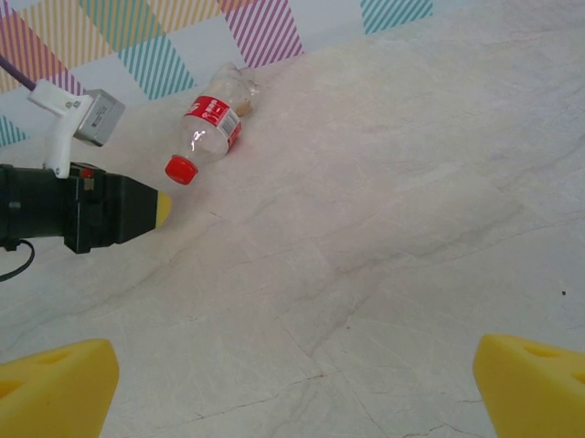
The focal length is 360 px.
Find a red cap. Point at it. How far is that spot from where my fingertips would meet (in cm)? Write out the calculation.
Where the fingertips would meet: at (294, 355), depth ≈ 9.3 cm
Red cap: at (181, 171), depth ≈ 38.0 cm
Forward = object depth - fingertip depth = 38.0 - 9.3 = 28.7 cm
Right of the fingertips ≈ -11.5 cm
Down from the fingertips ≈ -8.7 cm
Distance = sqrt(forward^2 + right^2 + down^2) = sqrt(28.7^2 + (-11.5)^2 + (-8.7)^2) = 32.1 cm
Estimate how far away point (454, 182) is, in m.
0.309
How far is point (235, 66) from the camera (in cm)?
53.1
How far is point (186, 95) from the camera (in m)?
0.539
